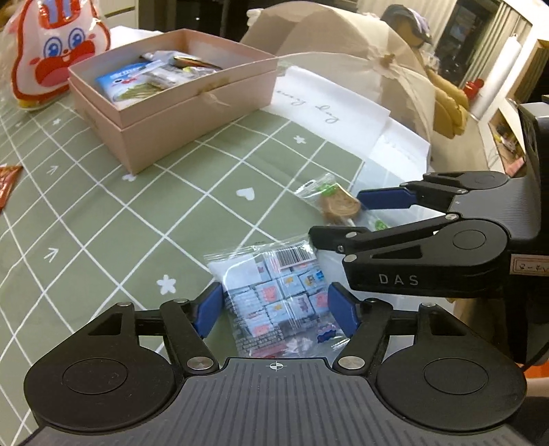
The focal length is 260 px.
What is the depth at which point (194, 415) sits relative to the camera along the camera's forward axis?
0.041 metres

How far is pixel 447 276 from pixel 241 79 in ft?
0.815

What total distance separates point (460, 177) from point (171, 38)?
41.6cm

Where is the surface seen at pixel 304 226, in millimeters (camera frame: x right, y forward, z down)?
(24, 207, 1)

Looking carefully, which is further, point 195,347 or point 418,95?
point 418,95

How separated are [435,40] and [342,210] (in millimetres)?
4644

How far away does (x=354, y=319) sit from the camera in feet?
0.313

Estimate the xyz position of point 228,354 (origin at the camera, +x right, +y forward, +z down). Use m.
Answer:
(-0.027, 0.135, 0.075)

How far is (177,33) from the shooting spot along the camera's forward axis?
0.293 meters

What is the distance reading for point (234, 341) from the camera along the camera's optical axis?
14.0cm

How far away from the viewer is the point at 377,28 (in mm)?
468

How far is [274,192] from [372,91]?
15.18 inches

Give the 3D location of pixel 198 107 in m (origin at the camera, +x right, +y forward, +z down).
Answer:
(-0.071, 0.214, -0.110)

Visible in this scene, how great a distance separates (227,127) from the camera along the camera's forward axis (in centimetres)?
25.8

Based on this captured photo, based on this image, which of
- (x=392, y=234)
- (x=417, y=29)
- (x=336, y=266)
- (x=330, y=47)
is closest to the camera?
(x=392, y=234)

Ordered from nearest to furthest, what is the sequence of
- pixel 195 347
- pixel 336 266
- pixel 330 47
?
pixel 195 347 → pixel 336 266 → pixel 330 47

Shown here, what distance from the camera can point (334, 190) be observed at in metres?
0.219

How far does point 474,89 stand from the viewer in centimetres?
268.6

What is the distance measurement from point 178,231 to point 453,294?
0.178 m

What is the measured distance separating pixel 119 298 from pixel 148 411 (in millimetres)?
130

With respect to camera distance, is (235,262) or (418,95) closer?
(235,262)

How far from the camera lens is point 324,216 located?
0.710 ft

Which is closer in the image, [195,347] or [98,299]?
[195,347]
